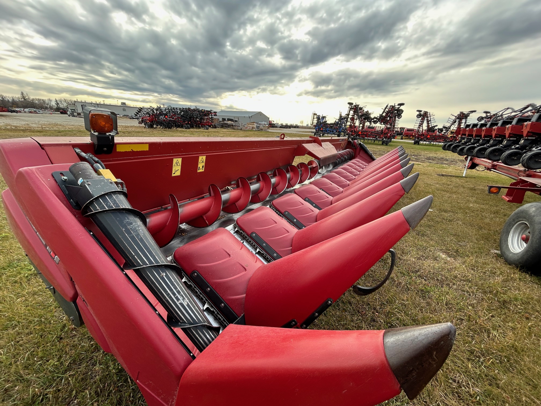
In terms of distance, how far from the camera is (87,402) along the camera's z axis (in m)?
1.14

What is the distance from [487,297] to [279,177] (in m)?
2.65

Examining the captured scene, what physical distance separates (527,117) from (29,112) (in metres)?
72.8

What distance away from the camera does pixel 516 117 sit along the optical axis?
5227 mm

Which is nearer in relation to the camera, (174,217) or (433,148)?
(174,217)

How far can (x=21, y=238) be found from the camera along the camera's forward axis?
1.31 metres

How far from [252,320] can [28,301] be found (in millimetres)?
1715

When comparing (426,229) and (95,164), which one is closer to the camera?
(95,164)

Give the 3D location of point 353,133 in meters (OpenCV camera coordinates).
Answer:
(6.71, -5.68, 18.84)

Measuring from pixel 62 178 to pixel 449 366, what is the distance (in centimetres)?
229

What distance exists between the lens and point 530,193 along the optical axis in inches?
256

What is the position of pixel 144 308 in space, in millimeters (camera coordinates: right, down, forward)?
(-400, 333, 735)

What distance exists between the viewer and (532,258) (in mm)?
2320

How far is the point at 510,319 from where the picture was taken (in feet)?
5.99

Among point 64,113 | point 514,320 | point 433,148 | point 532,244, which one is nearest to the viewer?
point 514,320

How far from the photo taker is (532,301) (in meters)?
2.00

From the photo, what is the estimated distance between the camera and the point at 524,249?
2.42 m

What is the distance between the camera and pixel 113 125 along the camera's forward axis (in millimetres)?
1414

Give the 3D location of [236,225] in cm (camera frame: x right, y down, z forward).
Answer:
(-32, 21, 216)

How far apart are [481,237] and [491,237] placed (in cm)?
19

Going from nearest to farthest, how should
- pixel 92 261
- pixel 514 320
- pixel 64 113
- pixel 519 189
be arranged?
pixel 92 261, pixel 514 320, pixel 519 189, pixel 64 113

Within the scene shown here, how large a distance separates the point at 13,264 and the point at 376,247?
9.30ft

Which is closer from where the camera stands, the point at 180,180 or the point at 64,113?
the point at 180,180
